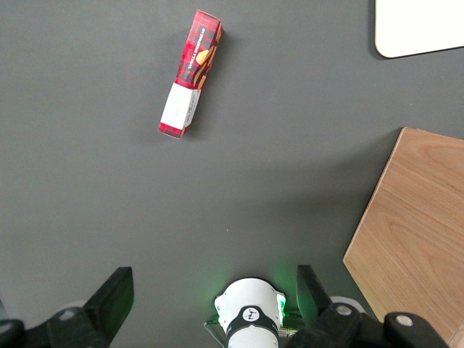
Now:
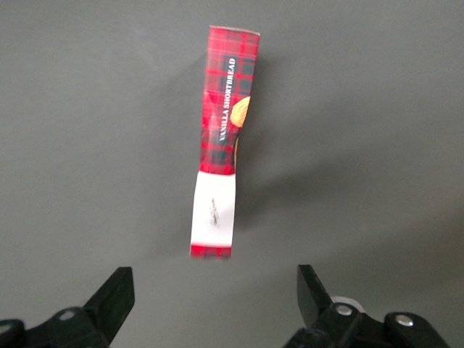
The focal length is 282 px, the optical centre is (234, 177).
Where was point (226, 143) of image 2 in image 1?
[190, 70]
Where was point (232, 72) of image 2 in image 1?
[202, 35]
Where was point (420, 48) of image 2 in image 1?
[321, 57]
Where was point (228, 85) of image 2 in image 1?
[198, 41]
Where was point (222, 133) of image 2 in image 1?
[190, 64]
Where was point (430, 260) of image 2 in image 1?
[306, 194]
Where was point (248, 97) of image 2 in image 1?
[207, 50]
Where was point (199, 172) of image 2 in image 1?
[174, 83]
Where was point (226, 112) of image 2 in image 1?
[194, 55]
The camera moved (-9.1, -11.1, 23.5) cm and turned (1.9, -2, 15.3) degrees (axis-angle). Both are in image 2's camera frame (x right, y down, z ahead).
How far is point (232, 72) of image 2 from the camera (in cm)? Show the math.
Match in image 1: (202, 35)
Lens distortion: small
Corrected for the turn = (202, 35) rotated by (-1.9, 2, -15.3) degrees = (178, 59)
Shift in x = 178 - 232 = -54 px
Pixels from centre = 178 - 234 = -56 px
Depth = (focal length * move right - pixels from centre * move ahead) / shift = (282 * (-9.1) - (-56) * 23.5) / (-54) = (-2566.2 - (-1316)) / (-54) = -1250.2 / (-54) = 23.2 cm
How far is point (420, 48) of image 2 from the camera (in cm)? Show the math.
Match in image 1: (321, 57)
Lens distortion: small
Corrected for the turn = (321, 57) rotated by (-1.9, 2, -15.3) degrees = (297, 47)
Shift in x = 297 - 420 = -123 px
Pixels from centre = 297 - 234 = 63 px
Depth = (focal length * move right - pixels from centre * move ahead) / shift = (282 * (-9.1) - 63 * 23.5) / (-123) = (-2566.2 - 1480.5) / (-123) = -4046.7 / (-123) = 32.9 cm
